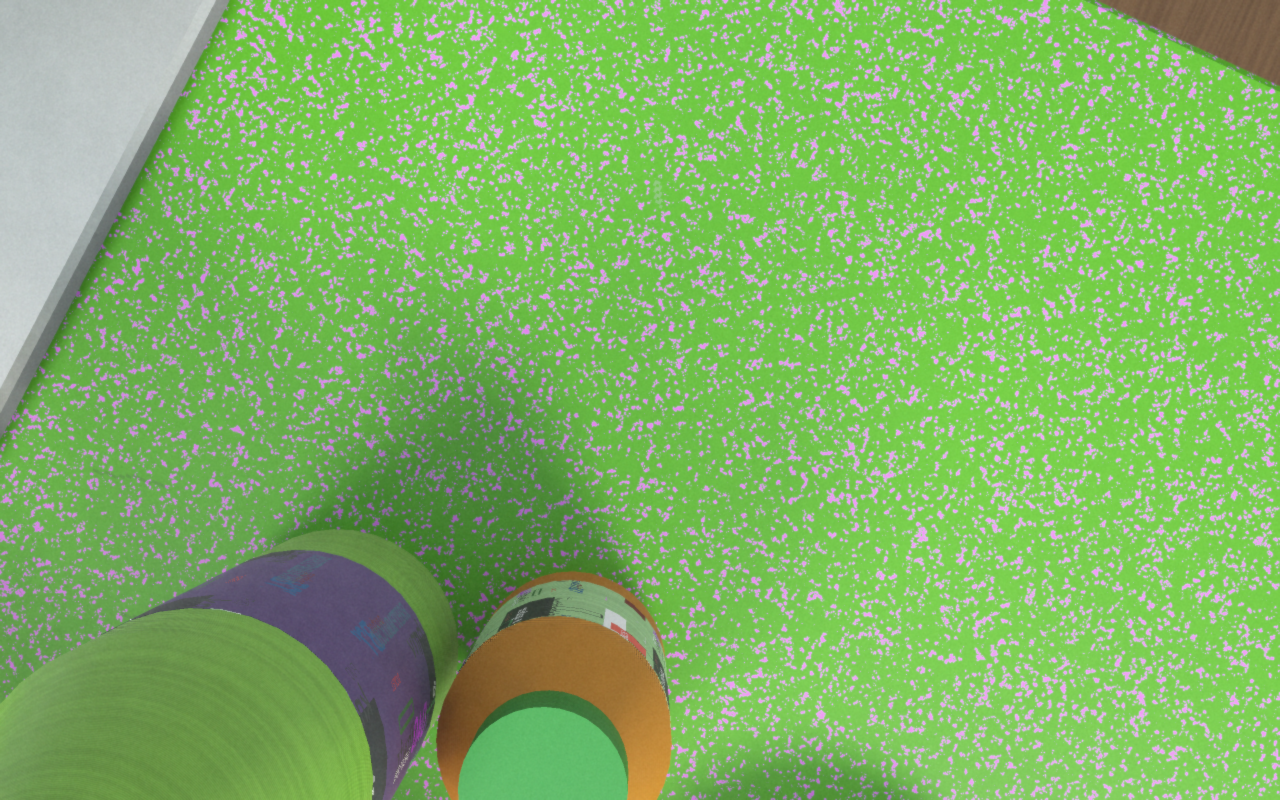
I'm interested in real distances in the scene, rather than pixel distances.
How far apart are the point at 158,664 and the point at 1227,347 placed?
26.6 centimetres

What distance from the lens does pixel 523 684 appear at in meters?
0.272

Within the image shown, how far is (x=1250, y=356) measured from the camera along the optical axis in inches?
14.12

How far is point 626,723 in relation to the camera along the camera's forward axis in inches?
10.75

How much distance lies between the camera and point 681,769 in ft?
1.186

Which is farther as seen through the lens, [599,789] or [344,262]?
[344,262]

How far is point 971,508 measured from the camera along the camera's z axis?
1.180 feet

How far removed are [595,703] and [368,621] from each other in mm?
49

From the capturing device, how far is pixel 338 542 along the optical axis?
0.337m

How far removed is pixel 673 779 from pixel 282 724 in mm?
164

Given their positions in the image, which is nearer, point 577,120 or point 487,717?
point 487,717

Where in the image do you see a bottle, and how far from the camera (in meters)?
(560, 699), 0.261 meters

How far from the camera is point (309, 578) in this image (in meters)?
0.288

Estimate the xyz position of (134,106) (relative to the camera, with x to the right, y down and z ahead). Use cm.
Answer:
(-12.1, -7.0, 34.5)

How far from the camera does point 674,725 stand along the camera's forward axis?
36.1cm

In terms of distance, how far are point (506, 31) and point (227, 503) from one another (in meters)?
0.136

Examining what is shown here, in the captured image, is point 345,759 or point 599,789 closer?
point 345,759

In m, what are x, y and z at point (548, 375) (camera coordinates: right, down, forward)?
(-0.023, -0.006, 0.359)
